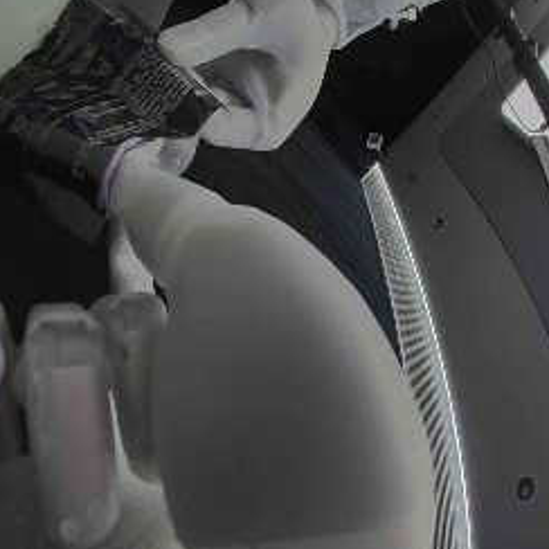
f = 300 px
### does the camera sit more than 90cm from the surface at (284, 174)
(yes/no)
yes

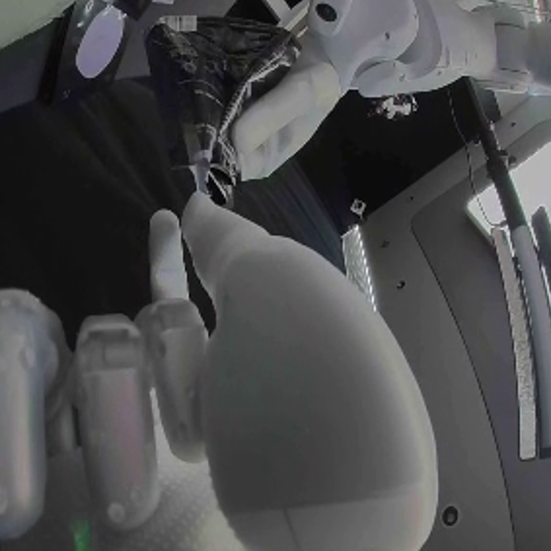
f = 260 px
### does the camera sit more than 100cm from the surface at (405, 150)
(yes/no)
yes

